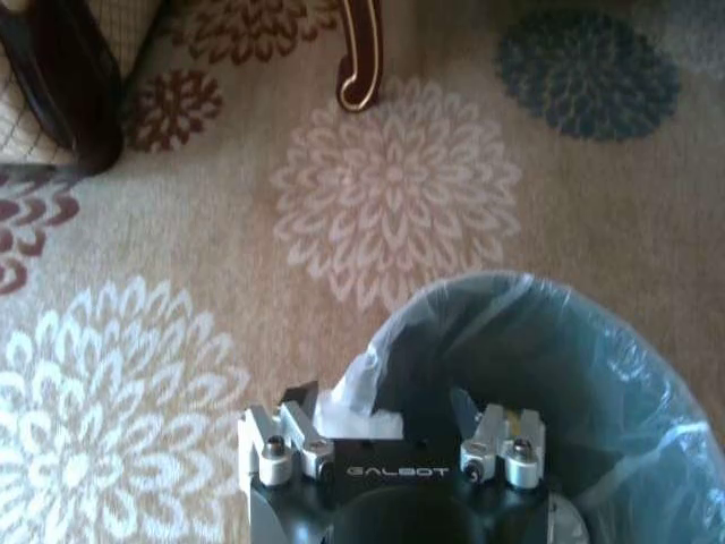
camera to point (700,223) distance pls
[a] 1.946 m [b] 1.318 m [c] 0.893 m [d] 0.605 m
[d] 0.605 m
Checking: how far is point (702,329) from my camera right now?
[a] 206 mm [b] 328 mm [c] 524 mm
[c] 524 mm
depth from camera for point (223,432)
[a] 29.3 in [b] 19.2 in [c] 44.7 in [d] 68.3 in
[b] 19.2 in
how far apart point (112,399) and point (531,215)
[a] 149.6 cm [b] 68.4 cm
[b] 68.4 cm
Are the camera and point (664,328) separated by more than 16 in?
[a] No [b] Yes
[b] Yes
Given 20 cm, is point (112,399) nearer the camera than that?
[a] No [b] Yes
[a] No
